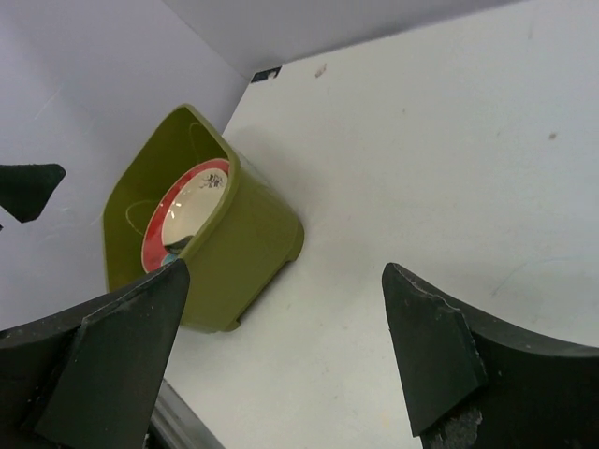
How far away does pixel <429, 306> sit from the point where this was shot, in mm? 98
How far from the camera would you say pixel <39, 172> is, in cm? 36.2
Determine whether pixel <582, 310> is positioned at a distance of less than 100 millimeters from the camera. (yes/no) no
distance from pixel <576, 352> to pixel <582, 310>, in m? 0.311
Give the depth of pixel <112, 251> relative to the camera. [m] 0.627
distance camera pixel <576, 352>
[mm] 62
